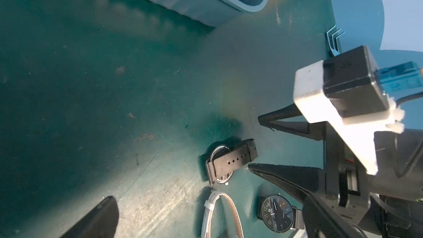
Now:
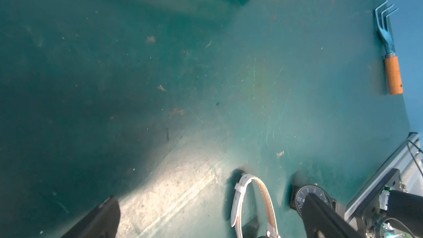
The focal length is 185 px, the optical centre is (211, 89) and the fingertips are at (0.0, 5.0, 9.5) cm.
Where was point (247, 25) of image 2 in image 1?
[213, 51]
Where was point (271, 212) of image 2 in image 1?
[238, 225]
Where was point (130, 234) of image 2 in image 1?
out of view
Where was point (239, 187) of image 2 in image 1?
[208, 204]
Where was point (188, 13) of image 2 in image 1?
[157, 43]
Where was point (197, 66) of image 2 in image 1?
[166, 92]
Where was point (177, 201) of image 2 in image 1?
[148, 224]
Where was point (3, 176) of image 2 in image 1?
out of view
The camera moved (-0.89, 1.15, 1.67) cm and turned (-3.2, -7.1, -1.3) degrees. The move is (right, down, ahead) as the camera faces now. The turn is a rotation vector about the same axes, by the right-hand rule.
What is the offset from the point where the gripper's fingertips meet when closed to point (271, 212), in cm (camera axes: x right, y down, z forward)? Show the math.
Same point in image 1: (238, 225)
Lens distortion: small
With the camera's turn undone = (238, 225) rotated by (3.2, 7.1, 1.3) degrees = (257, 214)
Parallax in x = 257 − 271 = -14 px
Pixels from centre = 257 − 211 = 46 px
Depth = (focal length × move right − pixels from centre × move ahead) / parallax = (185 × (-0.89) − 46 × 1.67) / (-14) = (-164.65 − 76.82) / (-14) = -241.47 / (-14) = 17.2 cm
Right of the camera ≈ 5.6 cm
Down from the camera ≈ 10.6 cm
From the fingertips = (right, down, depth) − fingertips = (5.6, 10.6, 17.2) − (0.0, 5.0, 9.5) = (5.6, 5.6, 7.7) cm
Would the fingertips close on that exact spot? no
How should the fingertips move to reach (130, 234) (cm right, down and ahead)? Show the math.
Same point in image 1: out of view, so can't triangulate
Depth by eye ≈ 13.4 cm
Right of the camera ≈ -5.9 cm
Down from the camera ≈ 9.8 cm
From the fingertips = (right, down, depth) − fingertips = (-5.9, 9.8, 13.4) − (0.0, 5.0, 9.5) = (-5.9, 4.8, 3.9) cm
Would the fingertips close on that exact spot? no
